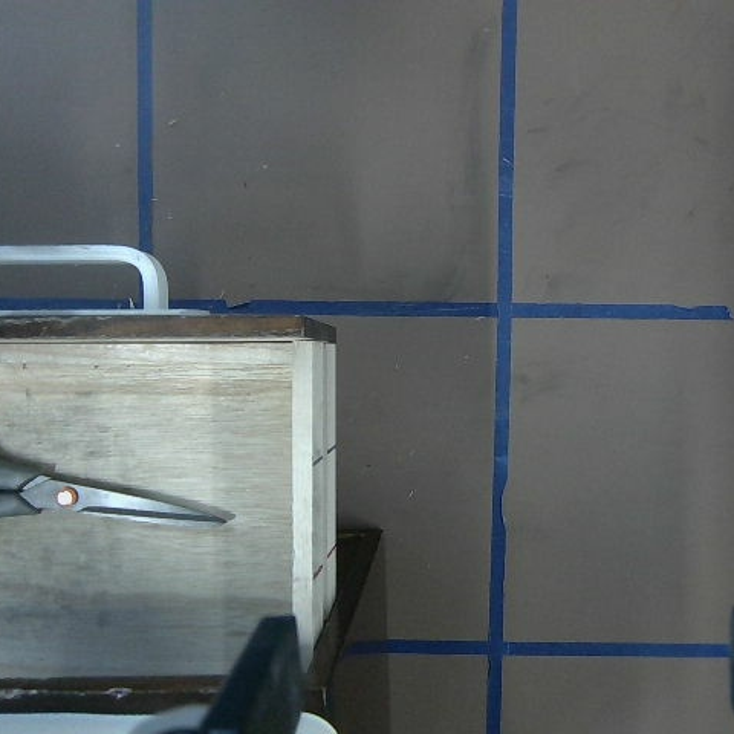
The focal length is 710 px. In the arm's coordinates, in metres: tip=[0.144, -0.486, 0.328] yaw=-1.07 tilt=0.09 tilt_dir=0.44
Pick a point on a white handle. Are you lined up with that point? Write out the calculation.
White handle: at (139, 256)
Going straight down, the gripper lands at: (477, 445)
Offset right in the image ~ -0.219 m
Offset up in the image ~ 0.133 m
Image right, in the arm's axes = (cos(yaw), sin(yaw)) = (cos(-1.07), sin(-1.07)) = (0.480, -0.877)
Image up, in the arm's axes = (-sin(yaw), cos(yaw)) = (0.877, 0.480)
Move = offset right * image right + offset up * image up = -0.219 * (0.480, -0.877) + 0.133 * (0.877, 0.480) = (0.012, 0.256) m
New position = tip + move = (0.144, -0.486) + (0.012, 0.256) = (0.156, -0.230) m
Distance to move = sqrt(0.012**2 + 0.256**2) = 0.256 m
Lined up (within 0.02 m)? 0.256 >= 0.02, so no
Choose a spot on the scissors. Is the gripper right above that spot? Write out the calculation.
Scissors: at (3, 485)
Going straight down, the gripper lands at: (477, 445)
Offset right in the image ~ -0.250 m
Offset up in the image ~ 0.000 m
Image right, in the arm's axes = (cos(yaw), sin(yaw)) = (cos(-1.07), sin(-1.07)) = (0.480, -0.877)
Image up, in the arm's axes = (-sin(yaw), cos(yaw)) = (0.877, 0.480)
Move = offset right * image right + offset up * image up = -0.250 * (0.480, -0.877) + 0.000 * (0.877, 0.480) = (-0.120, 0.219) m
New position = tip + move = (0.144, -0.486) + (-0.120, 0.219) = (0.024, -0.267) m
Distance to move = sqrt((-0.120)**2 + 0.219**2) = 0.250 m
Lined up (within 0.02 m)? 0.250 >= 0.02, so no
